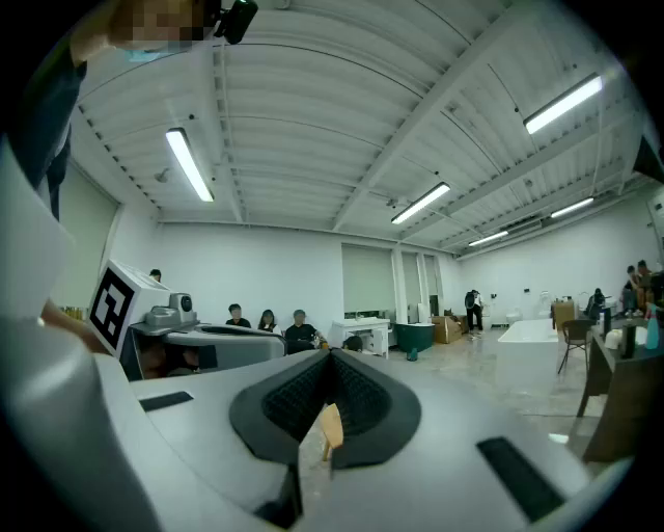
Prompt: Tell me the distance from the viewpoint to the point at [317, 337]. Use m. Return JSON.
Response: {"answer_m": 2.50}

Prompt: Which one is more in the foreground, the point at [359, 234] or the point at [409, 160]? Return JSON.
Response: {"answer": "point at [409, 160]"}

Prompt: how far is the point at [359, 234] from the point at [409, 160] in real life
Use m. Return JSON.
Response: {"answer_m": 1.89}

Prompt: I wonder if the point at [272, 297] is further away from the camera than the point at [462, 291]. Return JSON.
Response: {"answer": false}

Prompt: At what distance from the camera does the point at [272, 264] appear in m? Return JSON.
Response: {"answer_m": 2.86}

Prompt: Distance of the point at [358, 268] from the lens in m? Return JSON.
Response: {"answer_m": 3.62}

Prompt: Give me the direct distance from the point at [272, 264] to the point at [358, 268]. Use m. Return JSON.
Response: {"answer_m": 1.91}

